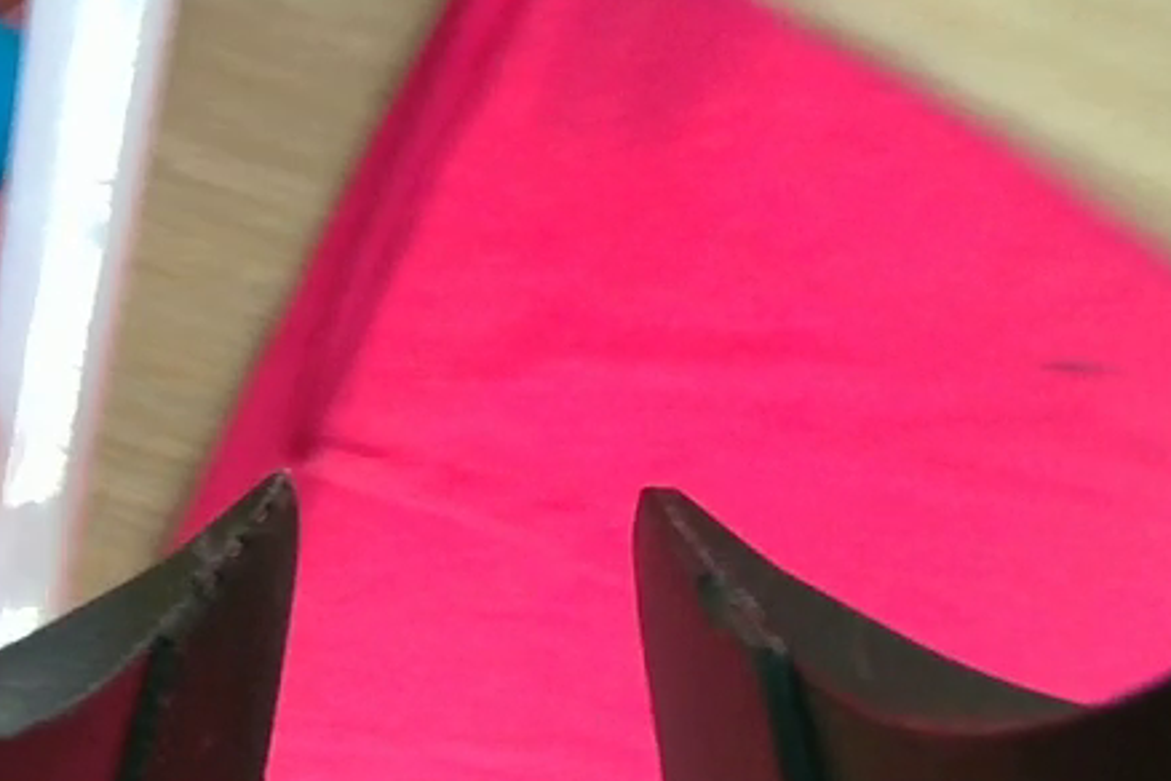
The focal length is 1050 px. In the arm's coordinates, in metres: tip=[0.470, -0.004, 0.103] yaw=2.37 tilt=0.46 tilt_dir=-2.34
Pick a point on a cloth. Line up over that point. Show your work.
Cloth: pixel (651, 239)
Spot straight below the gripper: (478, 303)
Error right in the picture ≈ 0.036 m
Error up in the picture ≈ 0.015 m
Picture right, in the arm's axes = (cos(yaw), sin(yaw)) = (cos(2.37), sin(2.37)) = (-0.717, 0.697)
Picture up, in the arm's axes = (-sin(yaw), cos(yaw)) = (-0.697, -0.717)
Move = error right × picture right + error up × picture up = 0.036 × (-0.717, 0.697) + 0.015 × (-0.697, -0.717) = (-0.036, 0.014) m
Goal = tip + move = (0.470, -0.004) + (-0.036, 0.014) = (0.434, 0.010) m
Length of the move = √((-0.036)² + 0.014²) = 0.039 m
Lined up before the move (within 0.02 m)? 0.039 ≥ 0.02, so no
